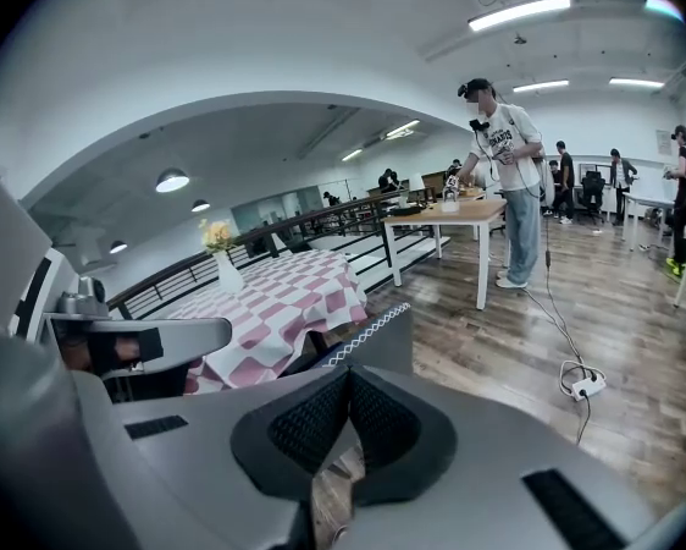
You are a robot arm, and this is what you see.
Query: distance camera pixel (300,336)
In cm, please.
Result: That's 48.0 centimeters.
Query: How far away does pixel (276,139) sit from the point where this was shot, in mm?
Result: Close to 4018 millimeters.
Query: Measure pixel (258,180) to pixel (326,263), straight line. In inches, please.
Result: Estimated: 214.2 inches.
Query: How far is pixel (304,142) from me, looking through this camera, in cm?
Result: Roughly 472.1 centimeters from the viewpoint.
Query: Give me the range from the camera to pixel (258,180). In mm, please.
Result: 4847 millimeters, roughly.
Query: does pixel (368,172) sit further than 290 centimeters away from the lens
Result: yes
